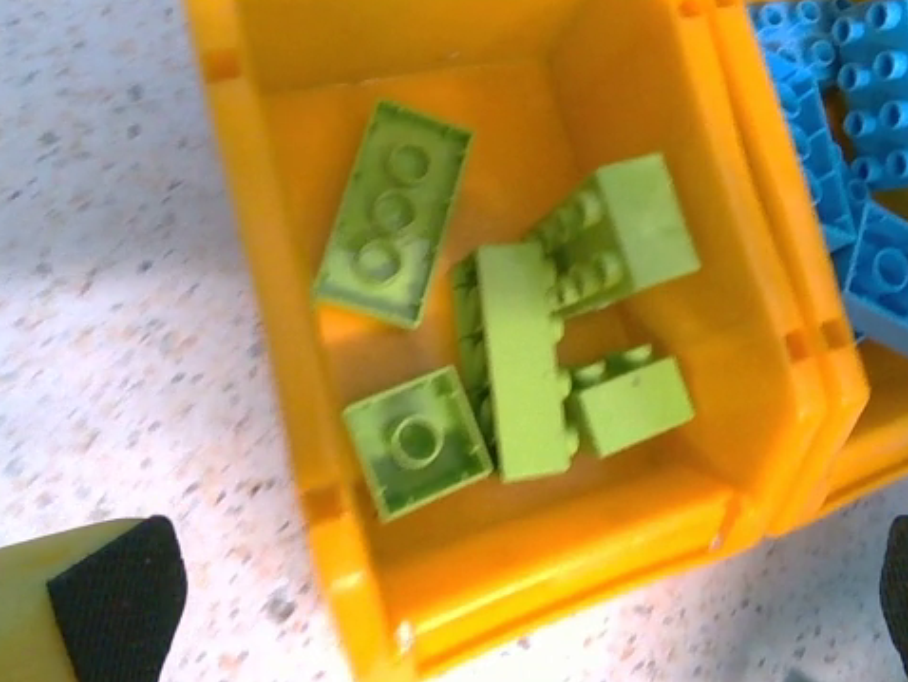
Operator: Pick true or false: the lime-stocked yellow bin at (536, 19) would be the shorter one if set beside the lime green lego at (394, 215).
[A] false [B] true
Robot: A
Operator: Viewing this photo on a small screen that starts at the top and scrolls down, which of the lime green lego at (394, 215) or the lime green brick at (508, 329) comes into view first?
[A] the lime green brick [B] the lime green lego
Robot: B
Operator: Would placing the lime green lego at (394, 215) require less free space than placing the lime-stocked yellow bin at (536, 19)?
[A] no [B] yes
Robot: B
